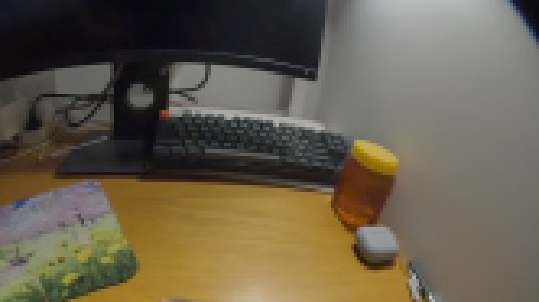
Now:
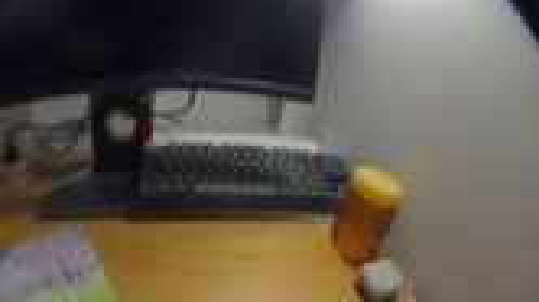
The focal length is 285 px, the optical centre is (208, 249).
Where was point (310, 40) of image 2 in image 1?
[314, 25]
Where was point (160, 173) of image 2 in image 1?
[174, 138]
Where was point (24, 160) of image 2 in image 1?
[45, 128]
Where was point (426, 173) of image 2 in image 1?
[422, 146]
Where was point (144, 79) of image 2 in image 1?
[163, 52]
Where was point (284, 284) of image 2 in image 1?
[283, 238]
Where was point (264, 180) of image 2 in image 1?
[270, 149]
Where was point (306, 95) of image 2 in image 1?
[309, 73]
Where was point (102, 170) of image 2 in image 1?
[119, 138]
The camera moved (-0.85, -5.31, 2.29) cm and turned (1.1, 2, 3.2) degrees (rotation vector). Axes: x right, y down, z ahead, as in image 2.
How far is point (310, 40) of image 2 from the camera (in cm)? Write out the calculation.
Same point in image 1: (314, 25)
Lens distortion: too large to triangulate
Depth: about 27.8 cm
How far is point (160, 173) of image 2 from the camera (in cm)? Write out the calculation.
Same point in image 1: (174, 138)
Lens distortion: too large to triangulate
Depth: about 39.2 cm
